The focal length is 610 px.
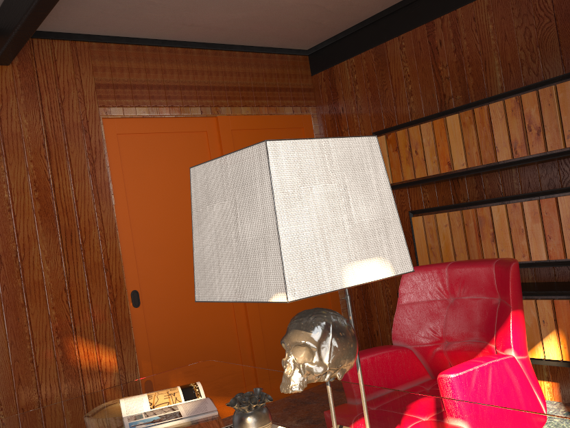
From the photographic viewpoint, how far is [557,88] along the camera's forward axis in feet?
9.76

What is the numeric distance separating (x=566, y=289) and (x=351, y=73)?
218 centimetres

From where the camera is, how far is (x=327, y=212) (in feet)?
3.56

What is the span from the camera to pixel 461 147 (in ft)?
11.3

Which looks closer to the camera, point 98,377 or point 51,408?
point 51,408

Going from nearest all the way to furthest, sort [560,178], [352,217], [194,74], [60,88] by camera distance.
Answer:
[352,217] < [560,178] < [60,88] < [194,74]

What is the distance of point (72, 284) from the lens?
11.6 feet

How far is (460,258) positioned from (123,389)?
79.1 inches

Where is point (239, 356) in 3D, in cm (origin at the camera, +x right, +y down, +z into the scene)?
(-32, 99, 421)

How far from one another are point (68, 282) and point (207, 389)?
1519 mm

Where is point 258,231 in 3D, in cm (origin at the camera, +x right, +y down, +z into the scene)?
(-5, 3, 106)

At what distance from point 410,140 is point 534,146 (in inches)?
31.6

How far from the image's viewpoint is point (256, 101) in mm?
4479

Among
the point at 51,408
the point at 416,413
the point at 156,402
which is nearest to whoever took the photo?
the point at 416,413

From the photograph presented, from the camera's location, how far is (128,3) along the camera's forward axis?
11.0 ft

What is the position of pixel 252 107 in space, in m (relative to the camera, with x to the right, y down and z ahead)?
(-0.24, -0.78, 4.47)

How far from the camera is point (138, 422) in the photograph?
1.99 meters

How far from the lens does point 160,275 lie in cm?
393

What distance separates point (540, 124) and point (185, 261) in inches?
90.6

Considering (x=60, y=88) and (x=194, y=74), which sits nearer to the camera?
(x=60, y=88)

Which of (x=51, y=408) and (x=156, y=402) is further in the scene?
(x=51, y=408)

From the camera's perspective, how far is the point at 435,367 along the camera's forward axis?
2.66m

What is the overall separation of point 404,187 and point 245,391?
2.02 m
